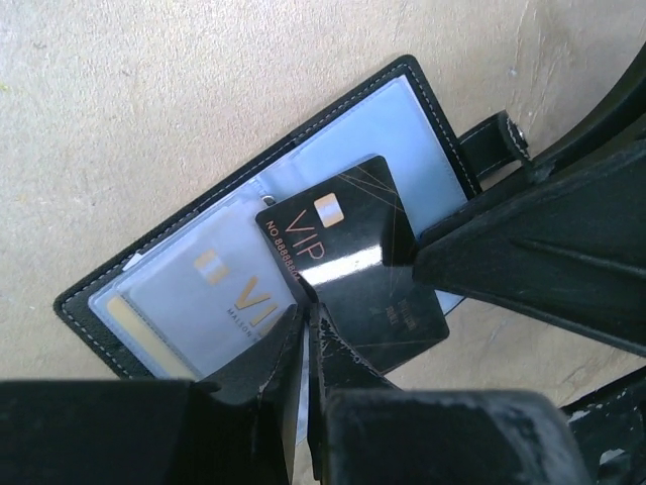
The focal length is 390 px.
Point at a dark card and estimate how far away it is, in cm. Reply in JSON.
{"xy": [341, 236], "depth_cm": 14.3}
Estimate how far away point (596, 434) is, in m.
0.220
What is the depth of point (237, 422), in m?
0.044
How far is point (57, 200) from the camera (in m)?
0.129
